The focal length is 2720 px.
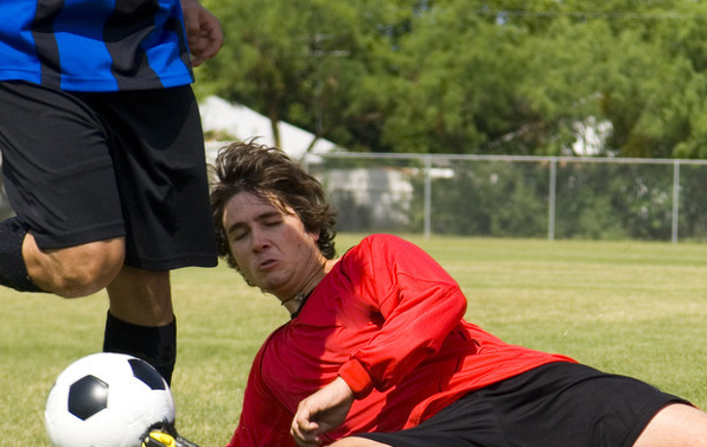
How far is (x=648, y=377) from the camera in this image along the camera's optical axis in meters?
13.4

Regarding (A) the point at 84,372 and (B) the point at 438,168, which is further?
(B) the point at 438,168

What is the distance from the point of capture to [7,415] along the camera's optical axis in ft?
38.6

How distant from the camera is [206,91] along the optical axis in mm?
75324

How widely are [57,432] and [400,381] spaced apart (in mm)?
938

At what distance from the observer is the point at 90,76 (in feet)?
23.1

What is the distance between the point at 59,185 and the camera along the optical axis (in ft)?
22.8

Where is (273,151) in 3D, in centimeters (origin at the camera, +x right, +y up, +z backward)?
(-24, 22, -811)

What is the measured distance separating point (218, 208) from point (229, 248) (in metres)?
0.24

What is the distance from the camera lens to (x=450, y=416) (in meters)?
7.24

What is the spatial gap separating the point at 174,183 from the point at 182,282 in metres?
23.6

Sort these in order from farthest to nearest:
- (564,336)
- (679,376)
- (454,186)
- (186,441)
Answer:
(454,186) > (564,336) > (679,376) > (186,441)

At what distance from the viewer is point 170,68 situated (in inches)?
290

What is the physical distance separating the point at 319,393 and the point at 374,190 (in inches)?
2274

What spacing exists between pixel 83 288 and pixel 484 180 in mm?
55579

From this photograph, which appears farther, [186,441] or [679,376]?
[679,376]

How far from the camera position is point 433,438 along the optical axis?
707 centimetres

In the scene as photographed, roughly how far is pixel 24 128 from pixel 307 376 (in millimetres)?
1102

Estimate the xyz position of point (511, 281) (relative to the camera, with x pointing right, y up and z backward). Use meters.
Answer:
(1.79, -0.66, -30.67)

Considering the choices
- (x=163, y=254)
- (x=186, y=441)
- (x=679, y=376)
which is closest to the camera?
(x=186, y=441)

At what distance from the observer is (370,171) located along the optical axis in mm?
64349

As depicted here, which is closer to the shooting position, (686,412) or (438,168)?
(686,412)

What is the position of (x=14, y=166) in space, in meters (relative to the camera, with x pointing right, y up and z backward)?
(-0.88, 0.15, -7.05)
